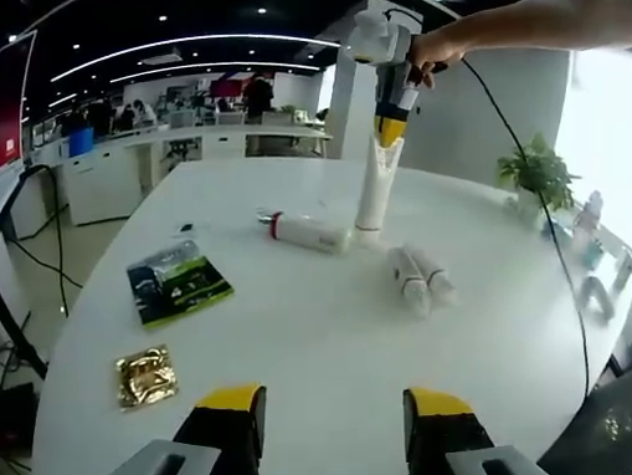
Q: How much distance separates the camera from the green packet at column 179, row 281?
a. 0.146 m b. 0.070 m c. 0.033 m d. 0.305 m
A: d
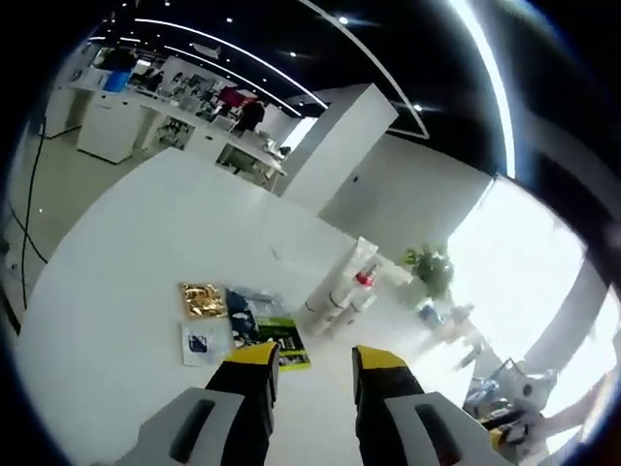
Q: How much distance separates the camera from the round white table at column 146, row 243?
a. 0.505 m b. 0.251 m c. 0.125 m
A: b
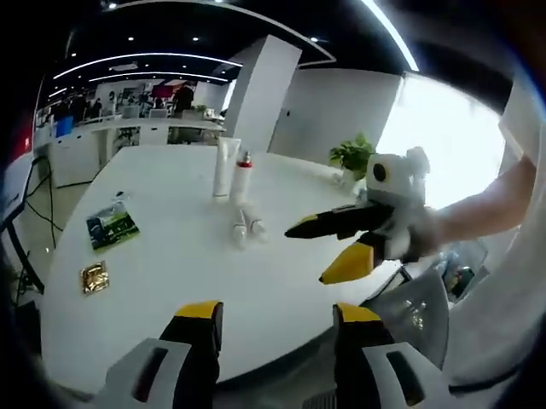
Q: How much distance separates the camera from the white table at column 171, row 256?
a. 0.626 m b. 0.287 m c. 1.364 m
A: b
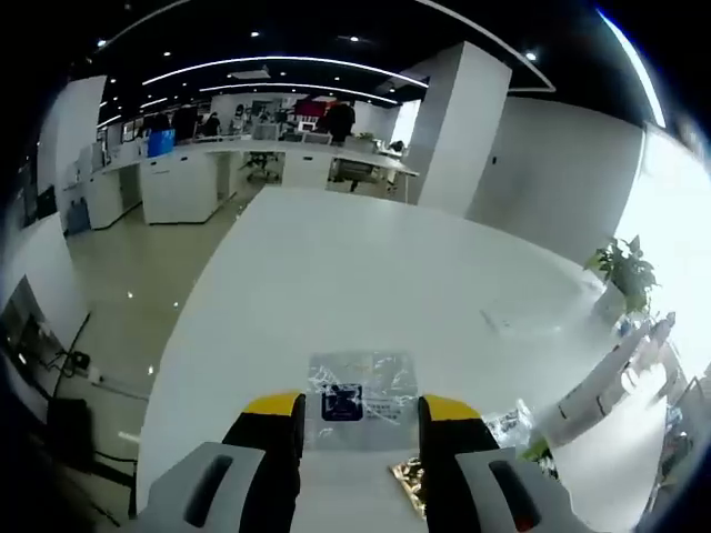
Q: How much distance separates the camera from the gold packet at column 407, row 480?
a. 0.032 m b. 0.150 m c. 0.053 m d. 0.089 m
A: b
